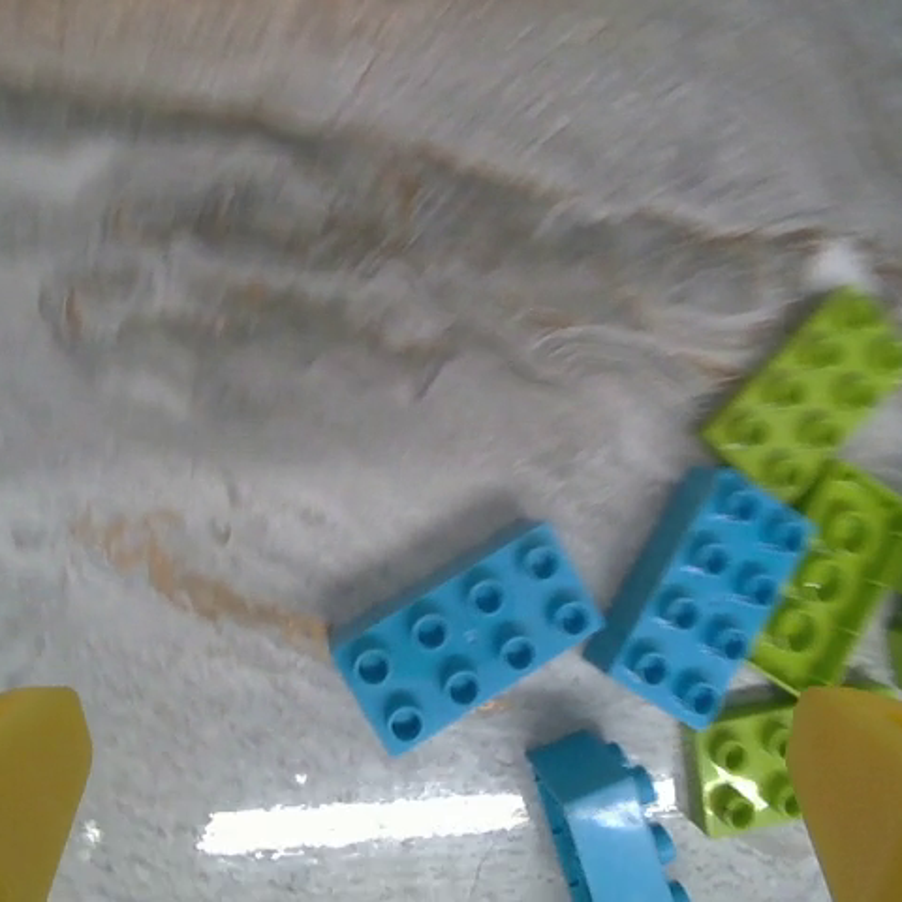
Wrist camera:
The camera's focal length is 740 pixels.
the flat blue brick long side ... 6cm
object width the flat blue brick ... 3cm
